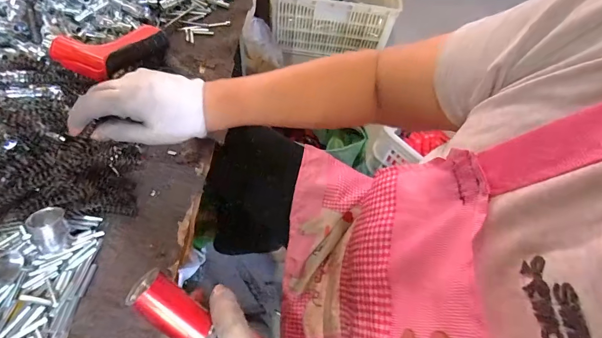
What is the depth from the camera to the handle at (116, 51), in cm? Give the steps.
Opposite edges: (49, 57), (168, 43)
Actual size parallel to the image plane ~ 15.6 cm
Apparent size = sqrt((168 - 49)**2 + (57 - 43)**2) = 120 px
Focal length ~ 330 px
Depth = focal length * actual size / apparent size = 330 * 15.6 / 120 = 42.9 cm
